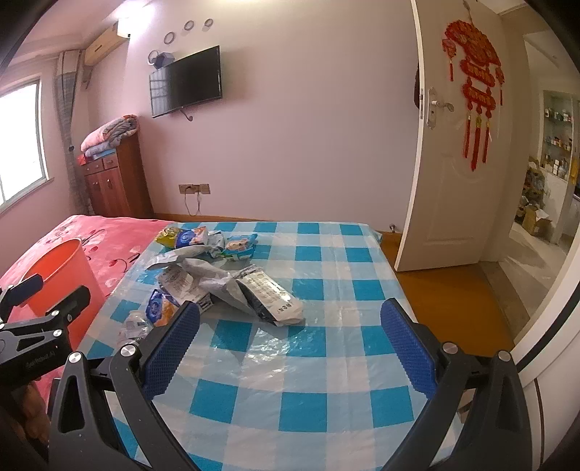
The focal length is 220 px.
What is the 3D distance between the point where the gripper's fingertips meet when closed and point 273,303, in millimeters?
222

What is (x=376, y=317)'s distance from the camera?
0.338 metres

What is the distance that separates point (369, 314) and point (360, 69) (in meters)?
1.403

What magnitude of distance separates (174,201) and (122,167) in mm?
652

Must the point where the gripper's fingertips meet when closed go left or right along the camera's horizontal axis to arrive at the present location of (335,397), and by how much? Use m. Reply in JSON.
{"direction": "right", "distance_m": 0.054}

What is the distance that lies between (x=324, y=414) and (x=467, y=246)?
153.6 centimetres

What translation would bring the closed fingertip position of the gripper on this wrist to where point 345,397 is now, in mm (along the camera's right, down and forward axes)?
(67, 164, 97)

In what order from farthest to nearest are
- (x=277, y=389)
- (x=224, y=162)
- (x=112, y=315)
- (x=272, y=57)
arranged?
(x=224, y=162), (x=272, y=57), (x=112, y=315), (x=277, y=389)

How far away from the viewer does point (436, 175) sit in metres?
0.953

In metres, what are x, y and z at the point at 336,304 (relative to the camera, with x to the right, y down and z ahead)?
(0.076, 0.110, 0.368)

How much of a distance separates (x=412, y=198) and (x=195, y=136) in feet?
5.287

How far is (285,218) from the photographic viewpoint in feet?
5.737

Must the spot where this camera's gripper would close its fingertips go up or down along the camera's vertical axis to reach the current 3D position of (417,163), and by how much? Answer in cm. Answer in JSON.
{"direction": "up", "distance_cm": 42.5}

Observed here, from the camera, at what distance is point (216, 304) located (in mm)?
365

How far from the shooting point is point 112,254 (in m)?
0.682

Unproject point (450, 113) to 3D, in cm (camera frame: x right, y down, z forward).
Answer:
(79.4, -63.7, 77.2)

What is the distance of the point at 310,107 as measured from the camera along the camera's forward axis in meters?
1.264

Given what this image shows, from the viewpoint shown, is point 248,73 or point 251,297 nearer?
point 251,297

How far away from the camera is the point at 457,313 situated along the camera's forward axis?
0.989 m

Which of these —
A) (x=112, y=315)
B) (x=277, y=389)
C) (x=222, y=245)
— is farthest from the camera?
(x=222, y=245)

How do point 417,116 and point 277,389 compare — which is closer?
point 277,389

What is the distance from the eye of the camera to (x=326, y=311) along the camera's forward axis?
356 mm

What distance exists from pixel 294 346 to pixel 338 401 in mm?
105

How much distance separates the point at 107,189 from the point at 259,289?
7.738 ft

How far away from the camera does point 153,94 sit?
1297mm

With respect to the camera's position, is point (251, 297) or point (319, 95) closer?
point (251, 297)

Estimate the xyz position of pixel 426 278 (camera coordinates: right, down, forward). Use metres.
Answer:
(0.879, 0.248, 1.254)
